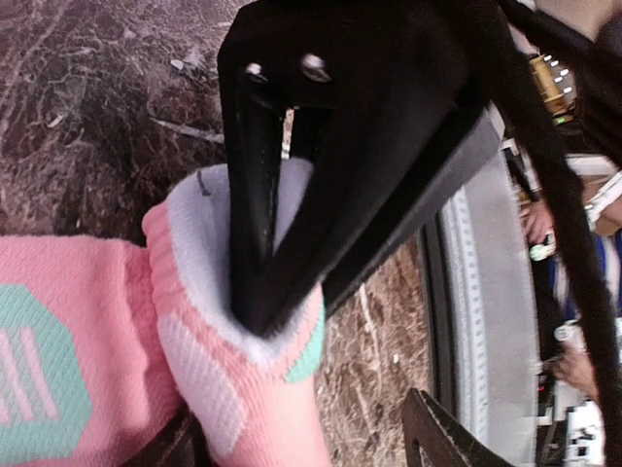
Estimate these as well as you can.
farther from lens, the spot at pixel (543, 414) or the spot at pixel (499, 259) ... The spot at pixel (543, 414)
depth at the spot at pixel (285, 387) ... 74 mm
farther item, the spot at pixel (373, 318) vs the spot at pixel (120, 333) ... The spot at pixel (373, 318)
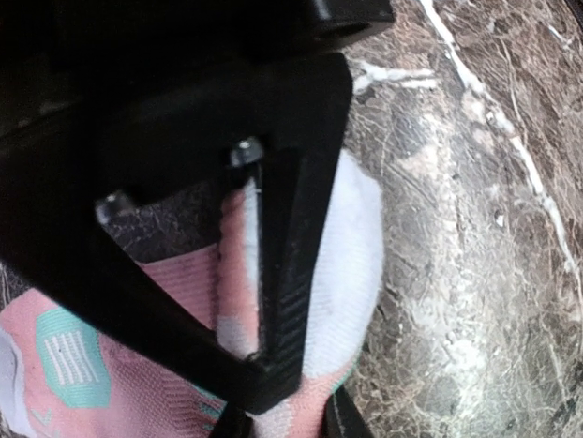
farther from lens, the spot at pixel (97, 396) or the spot at pixel (256, 262) ... The spot at pixel (97, 396)
depth at the spot at pixel (541, 172) ... 101 mm
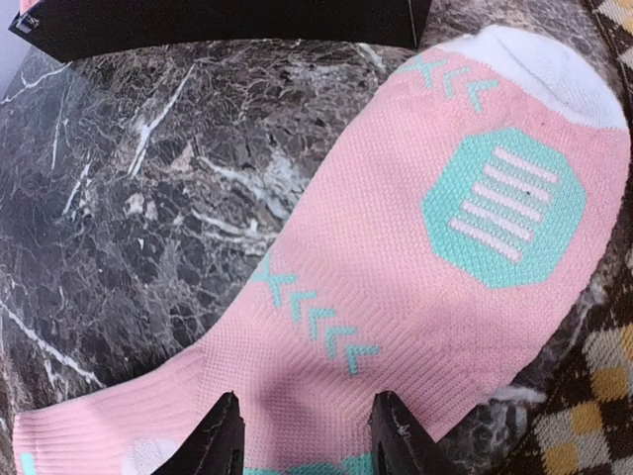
farther from lens, the spot at pixel (370, 266) or the spot at pixel (273, 25) ... The spot at pixel (273, 25)
depth at the spot at pixel (29, 357) ... 177 mm
